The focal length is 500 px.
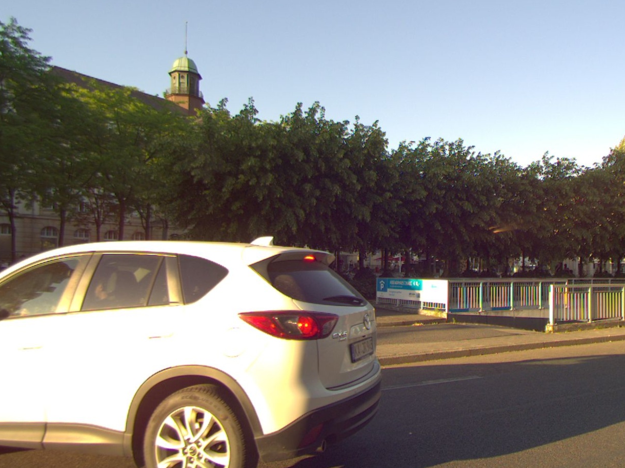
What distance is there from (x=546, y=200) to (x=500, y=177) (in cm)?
289

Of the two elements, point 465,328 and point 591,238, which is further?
point 591,238

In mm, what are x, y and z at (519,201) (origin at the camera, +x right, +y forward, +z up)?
(11062, 25897, 1678)

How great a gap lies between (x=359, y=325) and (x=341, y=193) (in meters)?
16.7

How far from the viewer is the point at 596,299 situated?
39.6 feet

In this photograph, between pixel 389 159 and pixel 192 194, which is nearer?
pixel 192 194

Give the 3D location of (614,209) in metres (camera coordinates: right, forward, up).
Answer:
(16.95, 26.50, 1.39)

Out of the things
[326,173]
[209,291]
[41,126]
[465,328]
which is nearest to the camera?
[209,291]

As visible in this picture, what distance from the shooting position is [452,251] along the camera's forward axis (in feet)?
80.5

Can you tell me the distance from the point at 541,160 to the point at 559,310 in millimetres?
18801

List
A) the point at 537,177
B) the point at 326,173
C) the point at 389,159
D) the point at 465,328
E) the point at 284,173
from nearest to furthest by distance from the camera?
the point at 465,328
the point at 284,173
the point at 326,173
the point at 389,159
the point at 537,177

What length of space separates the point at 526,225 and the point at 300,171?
13.7 meters

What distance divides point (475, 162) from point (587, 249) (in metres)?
8.53

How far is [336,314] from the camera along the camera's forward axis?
3.28 meters

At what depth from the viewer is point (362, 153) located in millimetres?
21863

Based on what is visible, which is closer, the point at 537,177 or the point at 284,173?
the point at 284,173

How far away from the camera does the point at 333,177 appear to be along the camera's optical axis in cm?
2030

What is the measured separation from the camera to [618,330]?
432 inches

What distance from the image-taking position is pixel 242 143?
17742mm

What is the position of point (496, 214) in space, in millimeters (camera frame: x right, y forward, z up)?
(9145, 24249, 954)

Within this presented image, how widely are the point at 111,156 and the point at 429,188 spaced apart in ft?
57.2

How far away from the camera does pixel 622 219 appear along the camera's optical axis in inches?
1042

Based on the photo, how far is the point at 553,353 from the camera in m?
8.60
